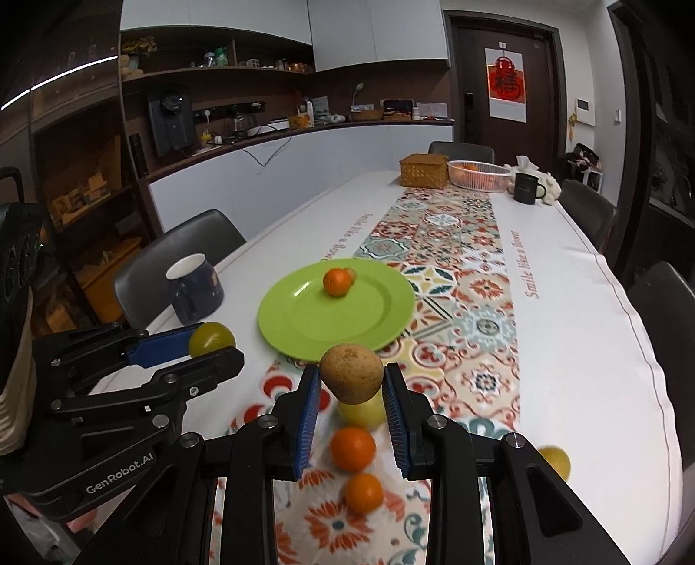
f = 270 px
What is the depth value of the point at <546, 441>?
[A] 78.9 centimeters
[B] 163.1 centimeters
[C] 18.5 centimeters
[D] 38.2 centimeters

C

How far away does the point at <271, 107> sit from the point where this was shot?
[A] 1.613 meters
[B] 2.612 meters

A

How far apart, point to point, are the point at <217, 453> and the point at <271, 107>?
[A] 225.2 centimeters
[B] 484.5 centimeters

A

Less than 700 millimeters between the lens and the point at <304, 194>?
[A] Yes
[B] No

B

